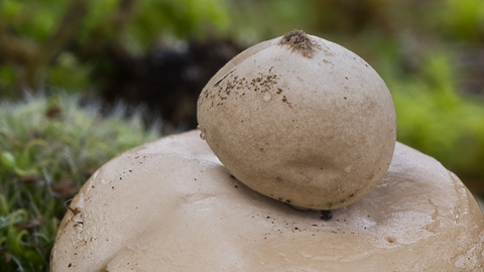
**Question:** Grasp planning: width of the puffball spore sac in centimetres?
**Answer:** 1.6 cm

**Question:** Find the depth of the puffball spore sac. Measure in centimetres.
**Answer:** 6.9 cm

